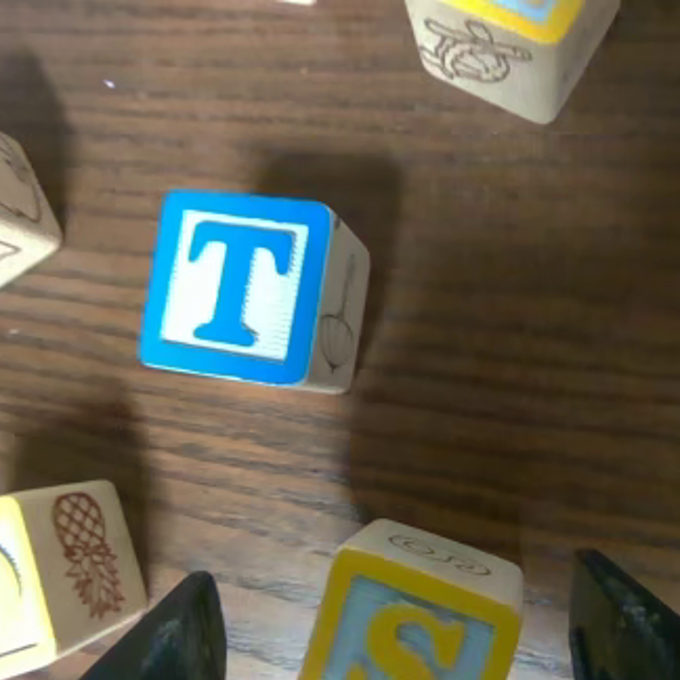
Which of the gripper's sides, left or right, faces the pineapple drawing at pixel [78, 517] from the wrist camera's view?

Left.

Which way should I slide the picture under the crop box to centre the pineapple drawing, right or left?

Right.

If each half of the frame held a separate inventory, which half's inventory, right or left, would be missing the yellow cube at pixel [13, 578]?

Right.

